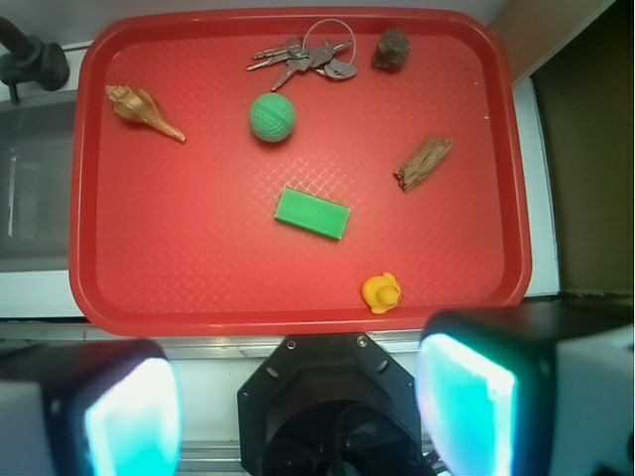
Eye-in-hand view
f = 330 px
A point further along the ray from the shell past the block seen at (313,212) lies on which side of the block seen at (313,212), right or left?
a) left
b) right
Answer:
b
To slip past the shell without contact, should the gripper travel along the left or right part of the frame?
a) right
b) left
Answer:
a
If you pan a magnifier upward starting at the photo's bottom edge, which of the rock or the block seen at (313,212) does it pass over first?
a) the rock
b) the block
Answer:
b
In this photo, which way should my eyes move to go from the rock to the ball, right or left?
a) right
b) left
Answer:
b
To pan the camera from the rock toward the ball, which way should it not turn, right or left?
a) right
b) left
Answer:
a
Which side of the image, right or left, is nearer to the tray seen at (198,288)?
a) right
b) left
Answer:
b
